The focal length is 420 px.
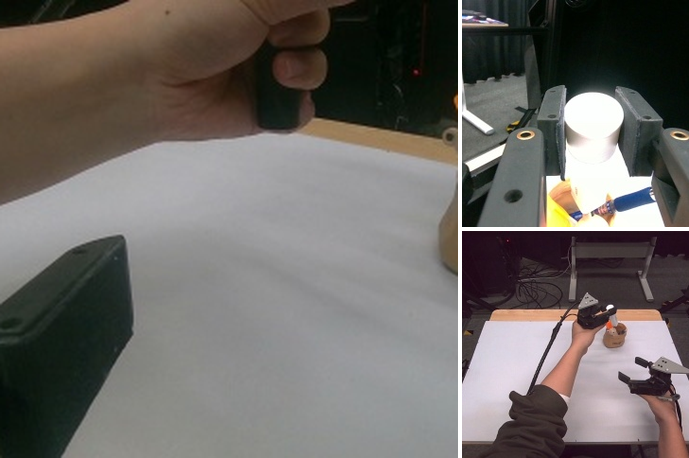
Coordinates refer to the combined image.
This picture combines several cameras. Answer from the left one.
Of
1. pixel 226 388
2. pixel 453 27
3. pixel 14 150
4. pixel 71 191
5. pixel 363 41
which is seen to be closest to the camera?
pixel 14 150

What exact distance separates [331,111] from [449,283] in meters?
1.411

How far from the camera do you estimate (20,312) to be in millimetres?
67

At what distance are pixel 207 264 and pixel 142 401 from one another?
0.386ft

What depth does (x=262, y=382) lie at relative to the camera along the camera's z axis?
220 mm

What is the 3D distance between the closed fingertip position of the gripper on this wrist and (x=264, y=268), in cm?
19.1

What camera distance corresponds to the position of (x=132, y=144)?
217 millimetres

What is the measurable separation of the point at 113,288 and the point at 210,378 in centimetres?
15.9

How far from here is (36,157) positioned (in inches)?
8.10

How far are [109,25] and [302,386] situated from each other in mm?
198

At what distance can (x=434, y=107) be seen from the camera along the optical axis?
193.5 cm

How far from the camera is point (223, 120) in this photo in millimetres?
226

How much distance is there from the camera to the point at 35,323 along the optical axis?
6.5cm

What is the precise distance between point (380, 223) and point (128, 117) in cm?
21.2

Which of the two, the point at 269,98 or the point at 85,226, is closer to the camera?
the point at 269,98

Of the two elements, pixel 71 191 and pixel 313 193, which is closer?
pixel 313 193

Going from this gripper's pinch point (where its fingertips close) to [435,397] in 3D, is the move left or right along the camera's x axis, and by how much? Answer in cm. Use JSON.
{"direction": "right", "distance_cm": 8.2}

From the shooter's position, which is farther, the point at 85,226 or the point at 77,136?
the point at 85,226

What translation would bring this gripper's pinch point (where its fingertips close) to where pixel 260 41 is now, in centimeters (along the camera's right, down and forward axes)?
(-0.3, -9.6, 8.5)

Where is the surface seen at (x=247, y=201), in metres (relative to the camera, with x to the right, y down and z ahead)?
(0.018, -0.026, 0.389)

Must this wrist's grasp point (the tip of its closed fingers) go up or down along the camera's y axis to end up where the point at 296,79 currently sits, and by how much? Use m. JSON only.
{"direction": "up", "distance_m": 0.084}

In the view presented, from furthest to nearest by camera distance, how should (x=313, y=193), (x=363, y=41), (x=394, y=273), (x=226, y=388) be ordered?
1. (x=363, y=41)
2. (x=313, y=193)
3. (x=394, y=273)
4. (x=226, y=388)

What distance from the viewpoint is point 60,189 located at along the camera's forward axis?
483mm

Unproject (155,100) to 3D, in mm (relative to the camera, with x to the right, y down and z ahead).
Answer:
(-35, -63, 205)

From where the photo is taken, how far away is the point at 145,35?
188mm

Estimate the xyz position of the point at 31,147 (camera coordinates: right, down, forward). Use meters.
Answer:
(-0.092, -0.038, 0.202)

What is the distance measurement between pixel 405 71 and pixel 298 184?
179.8cm
